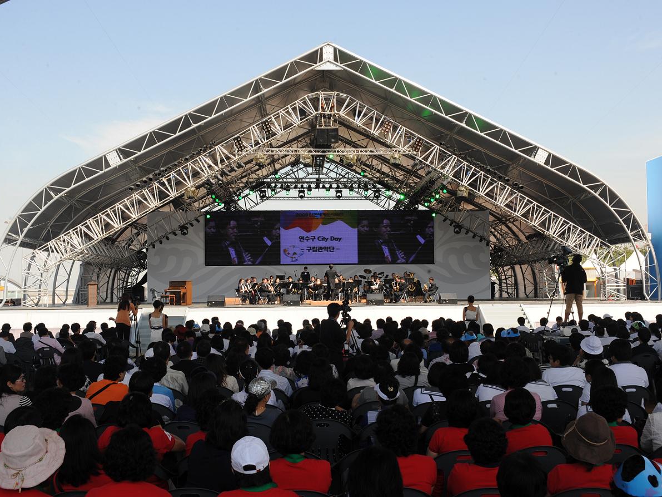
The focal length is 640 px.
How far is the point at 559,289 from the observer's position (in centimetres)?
2827

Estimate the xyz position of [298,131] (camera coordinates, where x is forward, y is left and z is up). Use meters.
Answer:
(26.33, 1.32, 4.79)

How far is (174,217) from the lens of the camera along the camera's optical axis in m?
29.0

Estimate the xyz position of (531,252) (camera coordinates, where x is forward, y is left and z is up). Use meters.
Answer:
(28.48, -8.85, -0.17)

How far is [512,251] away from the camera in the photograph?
101 ft

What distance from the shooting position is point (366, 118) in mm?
21997

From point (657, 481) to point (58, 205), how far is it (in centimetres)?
2301

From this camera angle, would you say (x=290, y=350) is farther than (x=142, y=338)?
No

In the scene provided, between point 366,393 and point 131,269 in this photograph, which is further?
point 131,269

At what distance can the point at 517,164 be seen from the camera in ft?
73.3

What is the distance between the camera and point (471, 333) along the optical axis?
9698 millimetres

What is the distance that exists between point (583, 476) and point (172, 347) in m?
7.09

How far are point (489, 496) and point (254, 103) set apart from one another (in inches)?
796

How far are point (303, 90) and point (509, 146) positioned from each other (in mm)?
7252

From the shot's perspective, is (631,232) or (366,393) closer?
(366,393)

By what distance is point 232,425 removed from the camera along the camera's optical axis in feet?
12.2

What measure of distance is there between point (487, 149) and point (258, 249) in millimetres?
12031

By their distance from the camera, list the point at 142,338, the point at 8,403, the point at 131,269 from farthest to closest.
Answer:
the point at 131,269
the point at 142,338
the point at 8,403

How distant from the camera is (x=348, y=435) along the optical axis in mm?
4570

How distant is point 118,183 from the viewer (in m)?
23.7

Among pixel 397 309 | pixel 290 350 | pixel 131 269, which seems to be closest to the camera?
pixel 290 350

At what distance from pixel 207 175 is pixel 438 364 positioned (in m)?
18.3

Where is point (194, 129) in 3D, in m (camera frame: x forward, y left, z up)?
(21.62, 4.58, 3.97)
